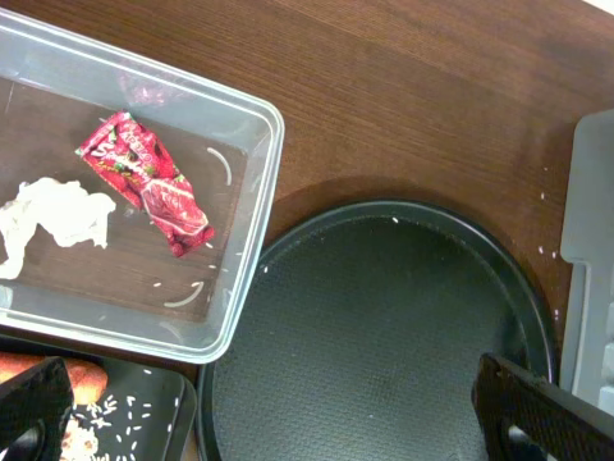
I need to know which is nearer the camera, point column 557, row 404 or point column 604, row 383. Point column 557, row 404.
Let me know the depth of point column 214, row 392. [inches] 14.1in.
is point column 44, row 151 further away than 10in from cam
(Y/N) Y.
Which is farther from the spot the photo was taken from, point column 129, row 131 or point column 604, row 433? Point column 129, row 131.
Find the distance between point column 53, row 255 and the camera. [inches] 13.0in.
